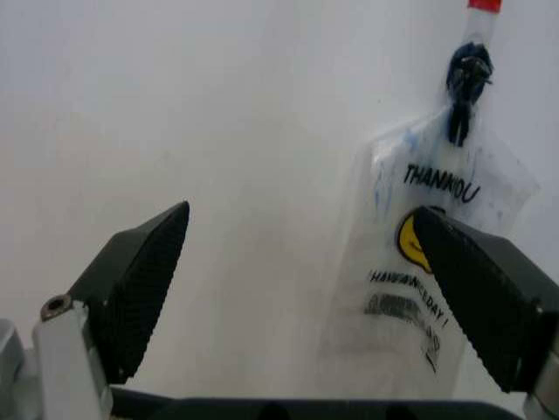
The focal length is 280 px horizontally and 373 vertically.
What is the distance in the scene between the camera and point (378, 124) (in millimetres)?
458

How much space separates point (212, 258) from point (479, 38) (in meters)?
0.509

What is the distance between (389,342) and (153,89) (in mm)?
550

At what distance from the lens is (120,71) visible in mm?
434

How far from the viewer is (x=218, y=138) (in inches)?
18.08

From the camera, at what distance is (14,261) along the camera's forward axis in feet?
1.660

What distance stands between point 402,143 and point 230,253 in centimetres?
31.8

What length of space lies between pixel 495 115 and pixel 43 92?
72.8cm

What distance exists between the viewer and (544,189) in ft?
1.600

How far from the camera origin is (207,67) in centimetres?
43.4

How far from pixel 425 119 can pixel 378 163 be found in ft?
0.327

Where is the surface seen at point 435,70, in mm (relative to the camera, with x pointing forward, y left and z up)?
(441, -249, 169)

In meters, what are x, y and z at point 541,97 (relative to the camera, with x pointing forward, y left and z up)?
(0.453, -0.429, 0.141)

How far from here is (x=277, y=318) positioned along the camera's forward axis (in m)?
0.538

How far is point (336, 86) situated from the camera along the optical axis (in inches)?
17.46

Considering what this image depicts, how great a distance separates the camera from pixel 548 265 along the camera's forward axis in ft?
1.708

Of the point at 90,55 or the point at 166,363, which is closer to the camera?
the point at 90,55

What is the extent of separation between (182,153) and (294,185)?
190mm

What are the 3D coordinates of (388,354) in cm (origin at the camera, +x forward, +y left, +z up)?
(56.5, -22.3, -21.2)
